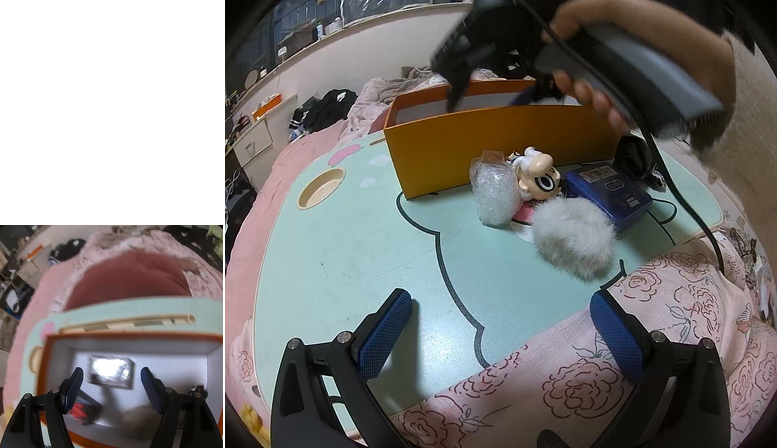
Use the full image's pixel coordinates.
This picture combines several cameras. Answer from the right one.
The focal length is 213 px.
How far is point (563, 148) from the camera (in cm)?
19.8
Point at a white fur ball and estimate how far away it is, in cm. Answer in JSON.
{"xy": [574, 236], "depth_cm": 12.6}
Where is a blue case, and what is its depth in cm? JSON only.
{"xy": [608, 189], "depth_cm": 15.8}
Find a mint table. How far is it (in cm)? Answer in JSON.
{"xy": [345, 241], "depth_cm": 14.0}
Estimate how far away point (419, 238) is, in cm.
14.8
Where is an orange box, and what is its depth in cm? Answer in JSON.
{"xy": [501, 145], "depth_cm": 17.1}
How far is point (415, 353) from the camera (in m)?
0.096
